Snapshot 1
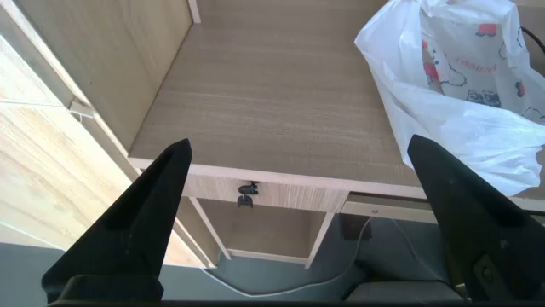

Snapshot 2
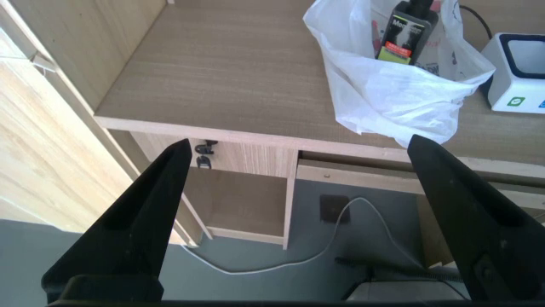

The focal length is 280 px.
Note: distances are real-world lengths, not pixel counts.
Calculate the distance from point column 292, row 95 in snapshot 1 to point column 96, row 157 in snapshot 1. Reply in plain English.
Around 26.7 cm, point to point.

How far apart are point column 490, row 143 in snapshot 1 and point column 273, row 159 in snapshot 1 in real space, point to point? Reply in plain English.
approx 23.0 cm

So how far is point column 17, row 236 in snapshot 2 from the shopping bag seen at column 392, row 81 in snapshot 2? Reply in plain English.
Around 125.5 cm.

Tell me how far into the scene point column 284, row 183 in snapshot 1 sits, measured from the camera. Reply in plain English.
Estimated at 34.8 cm.

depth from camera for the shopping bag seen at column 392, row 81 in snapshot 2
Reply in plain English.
About 31.1 cm from the camera.

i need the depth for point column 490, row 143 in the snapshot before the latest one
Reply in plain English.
I'd say 27.9 cm.

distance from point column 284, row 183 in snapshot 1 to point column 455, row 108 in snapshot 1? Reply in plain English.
About 20.2 cm.

